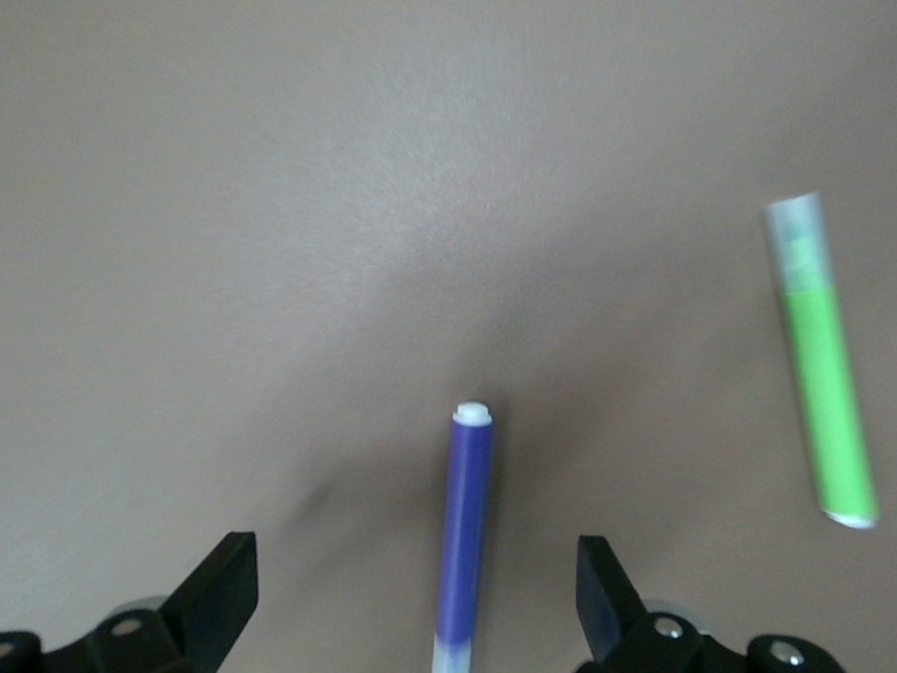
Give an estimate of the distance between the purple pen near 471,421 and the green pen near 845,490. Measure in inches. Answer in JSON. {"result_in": 6.1}
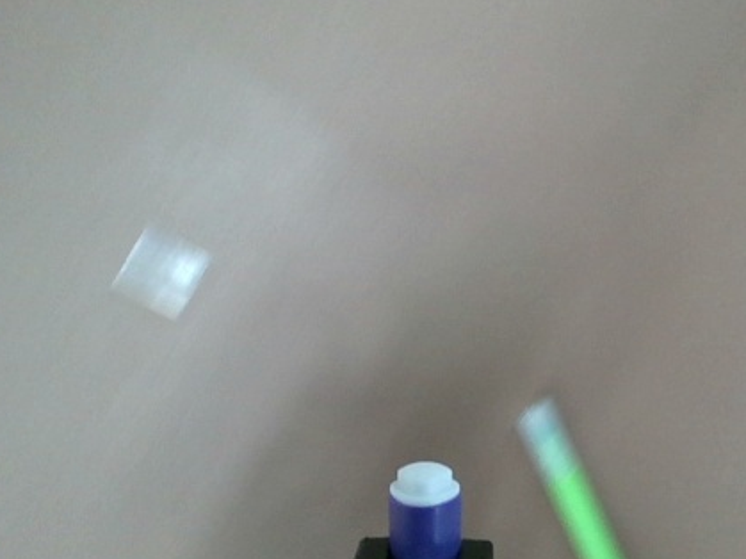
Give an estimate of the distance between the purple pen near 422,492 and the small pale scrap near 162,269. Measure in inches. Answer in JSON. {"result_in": 7.7}
